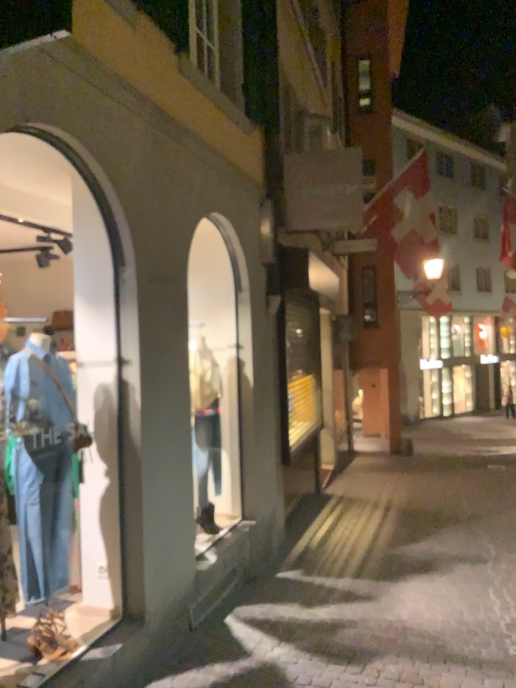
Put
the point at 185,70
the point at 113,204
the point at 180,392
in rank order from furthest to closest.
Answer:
the point at 185,70 > the point at 180,392 > the point at 113,204

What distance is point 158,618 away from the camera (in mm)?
3426

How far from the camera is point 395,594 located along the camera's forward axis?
4.44 meters

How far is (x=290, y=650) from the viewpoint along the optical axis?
350 cm

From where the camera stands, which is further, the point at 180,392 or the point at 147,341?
the point at 180,392

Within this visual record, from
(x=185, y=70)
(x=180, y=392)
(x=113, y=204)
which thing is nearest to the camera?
(x=113, y=204)

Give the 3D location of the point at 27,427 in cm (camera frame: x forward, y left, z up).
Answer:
(274, 108, -43)

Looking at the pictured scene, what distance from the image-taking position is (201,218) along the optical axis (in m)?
4.38

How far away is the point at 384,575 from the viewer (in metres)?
4.81

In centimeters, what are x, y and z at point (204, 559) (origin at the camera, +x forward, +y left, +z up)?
(423, 38, -162)

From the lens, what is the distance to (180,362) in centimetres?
364

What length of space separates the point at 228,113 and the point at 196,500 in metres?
3.15

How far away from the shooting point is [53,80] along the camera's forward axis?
2660 mm

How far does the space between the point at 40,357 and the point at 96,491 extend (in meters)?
0.93

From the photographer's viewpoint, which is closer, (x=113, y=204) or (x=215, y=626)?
(x=113, y=204)

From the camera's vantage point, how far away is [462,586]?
15.2ft

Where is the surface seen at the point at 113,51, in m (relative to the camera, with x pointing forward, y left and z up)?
(3.14, 0.78, 1.54)

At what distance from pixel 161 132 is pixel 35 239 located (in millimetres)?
1257

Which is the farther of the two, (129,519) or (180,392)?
(180,392)

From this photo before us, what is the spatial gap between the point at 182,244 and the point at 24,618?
7.68 feet

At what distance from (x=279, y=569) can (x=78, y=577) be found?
6.50 feet

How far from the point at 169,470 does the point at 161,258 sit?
1306 mm

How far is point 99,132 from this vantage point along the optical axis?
3.04 meters
